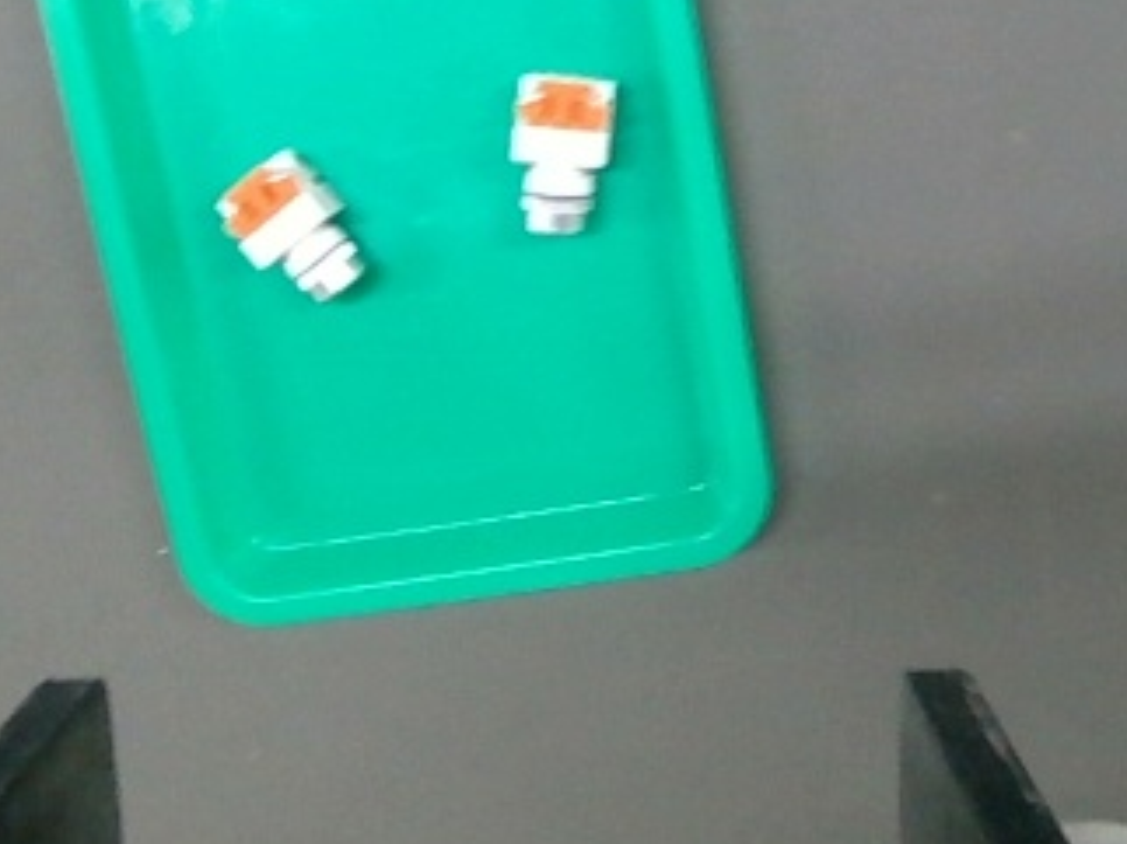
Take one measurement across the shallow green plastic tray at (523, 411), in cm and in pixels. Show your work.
Real size ≈ 26.4 cm
Opposite edges: (103, 258), (717, 155)
Size in the image = √((717 − 103)² + (258 − 155)²) = 623 px
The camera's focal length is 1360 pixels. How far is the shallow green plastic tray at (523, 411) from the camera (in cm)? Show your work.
Distance from the camera = focal length × real size ÷ size in the image = 1360 × 26.4 ÷ 623 = 57.6 cm
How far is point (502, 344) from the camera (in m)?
0.60
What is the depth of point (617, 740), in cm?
63.2
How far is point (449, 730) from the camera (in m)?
0.64
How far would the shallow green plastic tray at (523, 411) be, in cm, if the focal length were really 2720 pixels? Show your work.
Distance from the camera = focal length × real size ÷ size in the image = 2720 × 26.4 ÷ 623 = 115.3 cm
